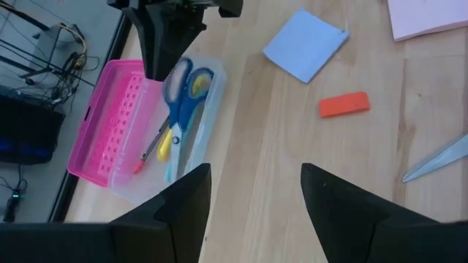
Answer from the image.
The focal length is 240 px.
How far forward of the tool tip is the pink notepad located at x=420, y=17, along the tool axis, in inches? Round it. Around 7 in.
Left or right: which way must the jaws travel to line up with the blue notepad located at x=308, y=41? Right.
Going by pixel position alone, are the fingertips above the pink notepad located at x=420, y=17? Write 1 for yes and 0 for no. 0.
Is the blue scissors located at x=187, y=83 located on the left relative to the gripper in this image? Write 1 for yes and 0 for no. 1
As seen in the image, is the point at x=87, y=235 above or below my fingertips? Below.
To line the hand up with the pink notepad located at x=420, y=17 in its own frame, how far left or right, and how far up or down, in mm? 179 mm right / 86 mm up.
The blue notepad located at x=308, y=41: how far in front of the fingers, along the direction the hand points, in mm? Around 223 mm.
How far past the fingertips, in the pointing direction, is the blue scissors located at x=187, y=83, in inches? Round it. Around 10 in.
